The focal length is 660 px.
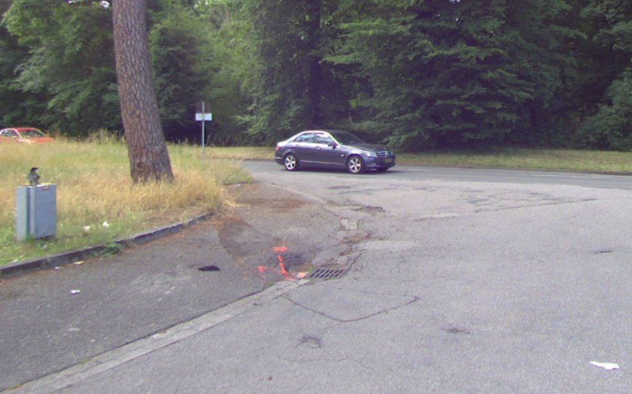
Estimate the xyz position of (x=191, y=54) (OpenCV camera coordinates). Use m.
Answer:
(-7.70, -8.53, 40.73)

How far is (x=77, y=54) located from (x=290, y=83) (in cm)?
2042

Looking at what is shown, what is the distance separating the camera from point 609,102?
33119 mm

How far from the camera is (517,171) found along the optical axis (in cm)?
2183

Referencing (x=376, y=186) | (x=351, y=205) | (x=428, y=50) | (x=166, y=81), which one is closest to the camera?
(x=351, y=205)

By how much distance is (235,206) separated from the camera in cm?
1322

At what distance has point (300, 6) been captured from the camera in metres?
31.7

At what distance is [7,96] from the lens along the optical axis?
5311 centimetres

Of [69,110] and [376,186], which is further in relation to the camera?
[69,110]

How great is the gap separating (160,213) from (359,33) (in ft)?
58.0

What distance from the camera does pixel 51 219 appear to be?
9.85 m

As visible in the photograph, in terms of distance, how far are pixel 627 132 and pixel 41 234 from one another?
1132 inches

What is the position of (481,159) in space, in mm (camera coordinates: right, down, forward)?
(6460, -1419, 25661)

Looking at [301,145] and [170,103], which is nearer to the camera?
[301,145]

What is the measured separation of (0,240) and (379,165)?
14756 millimetres

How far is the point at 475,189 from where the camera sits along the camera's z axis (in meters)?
16.3

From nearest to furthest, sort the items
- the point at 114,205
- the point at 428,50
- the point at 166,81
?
the point at 114,205 < the point at 428,50 < the point at 166,81

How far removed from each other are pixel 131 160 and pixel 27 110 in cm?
4004

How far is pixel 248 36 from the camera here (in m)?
35.5

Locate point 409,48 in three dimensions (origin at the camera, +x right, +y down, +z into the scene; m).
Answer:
(4.30, -6.51, 29.67)

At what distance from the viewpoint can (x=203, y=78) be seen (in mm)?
45168

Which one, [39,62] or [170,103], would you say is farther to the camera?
[39,62]

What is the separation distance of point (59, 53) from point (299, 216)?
37382 millimetres
